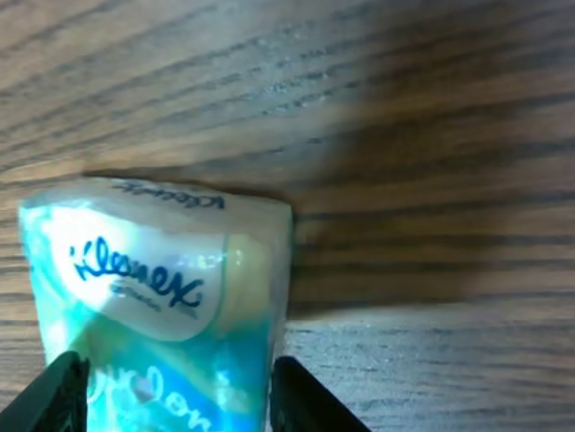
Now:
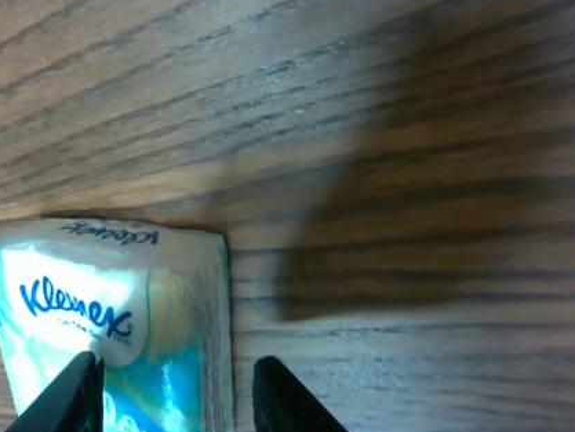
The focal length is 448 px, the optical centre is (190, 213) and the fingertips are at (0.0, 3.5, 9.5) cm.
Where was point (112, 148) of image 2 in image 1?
[160, 101]
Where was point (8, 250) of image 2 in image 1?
[59, 207]
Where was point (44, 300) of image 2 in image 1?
[97, 263]
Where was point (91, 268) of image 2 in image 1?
[157, 230]
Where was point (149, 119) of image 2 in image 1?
[205, 68]
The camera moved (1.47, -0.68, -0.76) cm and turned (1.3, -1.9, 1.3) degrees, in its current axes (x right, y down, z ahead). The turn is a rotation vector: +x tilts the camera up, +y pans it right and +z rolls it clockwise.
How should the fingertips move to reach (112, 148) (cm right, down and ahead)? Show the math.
Same point in image 1: (160, 101)
Lens distortion: small
With the camera's turn undone = (160, 101) rotated by (-1.3, 1.9, -1.3) degrees = (173, 112)
Shift in x = 173 - 112 = 61 px
Pixels from centre = 173 - 190 = -17 px
Depth = (focal length * move right - pixels from centre * move ahead) / shift = (448 * 1.47 - (-17) * (-0.76)) / 61 = (658.56 - 12.92) / 61 = 645.64 / 61 = 10.6 cm
Right of the camera = (x - centre x) * depth / focal length = (112 - 190) * 10.6 / 448 = -1.8 cm
Down from the camera = (y - centre y) * depth / focal length = (148 - 213) * 10.6 / 448 = -1.5 cm
Offset = (right, down, depth) - fingertips = (-1.8, -1.5, 10.6) - (0.0, 3.5, 9.5) = (-1.8, -5.0, 1.1) cm
Between the fingers? no
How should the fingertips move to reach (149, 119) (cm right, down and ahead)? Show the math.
Same point in image 1: (205, 68)
Lens distortion: small
With the camera's turn undone = (205, 68) rotated by (-1.3, 1.9, -1.3) degrees = (217, 78)
Shift in x = 217 - 149 = 68 px
Pixels from centre = 217 - 190 = 27 px
Depth = (focal length * move right - pixels from centre * move ahead) / shift = (448 * 1.47 - 27 * (-0.76)) / 68 = (658.56 - (-20.52)) / 68 = 679.08 / 68 = 10.0 cm
Right of the camera = (x - centre x) * depth / focal length = (149 - 190) * 10.0 / 448 = -0.9 cm
Down from the camera = (y - centre y) * depth / focal length = (119 - 213) * 10.0 / 448 = -2.1 cm
Offset = (right, down, depth) - fingertips = (-0.9, -2.1, 10.0) - (0.0, 3.5, 9.5) = (-0.9, -5.6, 0.5) cm
Between the fingers? no
